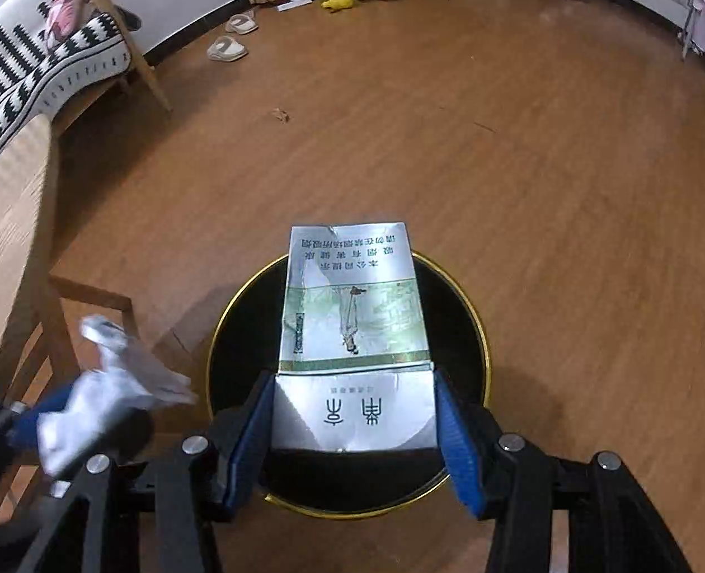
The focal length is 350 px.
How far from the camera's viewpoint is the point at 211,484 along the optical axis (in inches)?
2.55

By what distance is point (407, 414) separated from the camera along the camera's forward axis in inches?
4.19

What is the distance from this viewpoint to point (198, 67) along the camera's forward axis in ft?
3.739

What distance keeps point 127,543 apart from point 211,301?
0.607 m

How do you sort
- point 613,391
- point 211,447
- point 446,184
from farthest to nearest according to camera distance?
point 446,184, point 613,391, point 211,447

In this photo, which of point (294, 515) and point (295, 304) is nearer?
point (295, 304)

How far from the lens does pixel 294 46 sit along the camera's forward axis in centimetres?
105.2

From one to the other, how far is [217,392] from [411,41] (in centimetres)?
120.3

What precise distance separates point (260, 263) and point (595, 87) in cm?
114.5

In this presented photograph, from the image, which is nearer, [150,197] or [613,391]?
[613,391]

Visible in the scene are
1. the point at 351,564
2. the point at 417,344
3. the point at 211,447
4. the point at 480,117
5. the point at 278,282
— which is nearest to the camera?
the point at 211,447

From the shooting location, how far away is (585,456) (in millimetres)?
400

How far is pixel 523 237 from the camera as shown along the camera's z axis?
1.889ft

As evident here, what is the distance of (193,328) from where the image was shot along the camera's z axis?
598mm

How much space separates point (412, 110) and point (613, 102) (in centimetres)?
68.9

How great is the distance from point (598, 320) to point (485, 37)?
42.07 inches

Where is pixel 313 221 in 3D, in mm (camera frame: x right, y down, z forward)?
(-76, -126, 658)

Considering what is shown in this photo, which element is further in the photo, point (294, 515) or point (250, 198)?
point (250, 198)

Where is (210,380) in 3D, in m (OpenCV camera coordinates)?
(-0.129, 0.085, 0.285)

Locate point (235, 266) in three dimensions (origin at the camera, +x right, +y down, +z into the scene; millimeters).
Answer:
(-228, -39, 641)

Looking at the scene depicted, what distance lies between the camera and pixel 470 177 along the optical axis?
651mm

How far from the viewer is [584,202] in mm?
588

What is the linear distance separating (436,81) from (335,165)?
0.427m
